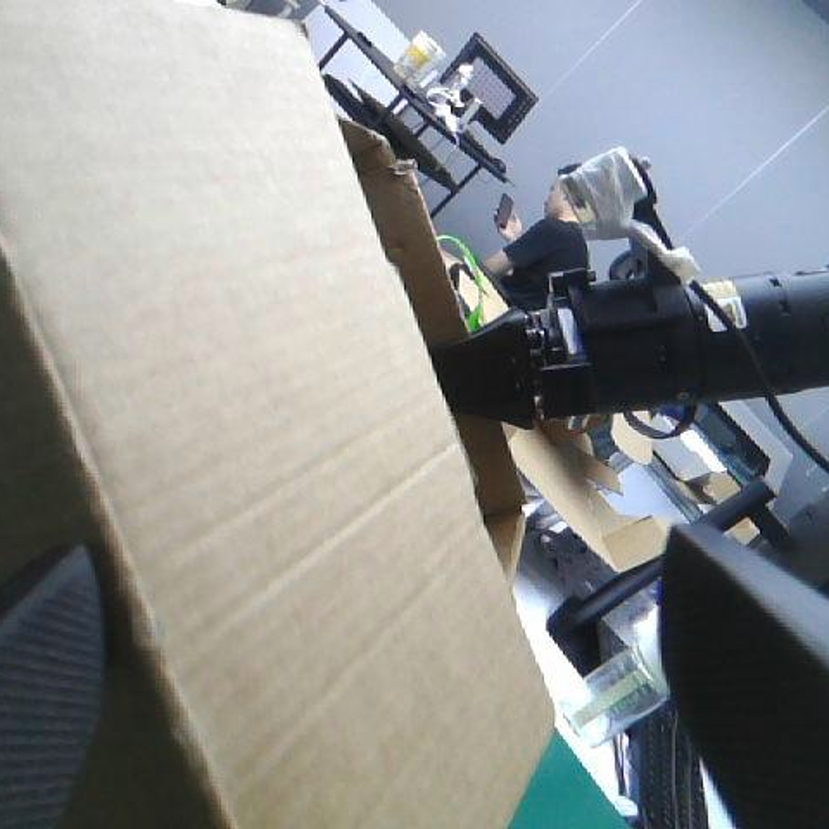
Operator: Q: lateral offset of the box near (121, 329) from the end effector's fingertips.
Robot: 1.5 inches to the left
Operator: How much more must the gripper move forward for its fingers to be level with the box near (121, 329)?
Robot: about 0.9 inches
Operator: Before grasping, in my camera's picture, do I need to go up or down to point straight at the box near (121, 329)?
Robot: up
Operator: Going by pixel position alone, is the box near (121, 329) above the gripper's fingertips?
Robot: yes
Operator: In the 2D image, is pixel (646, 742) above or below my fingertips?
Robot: below
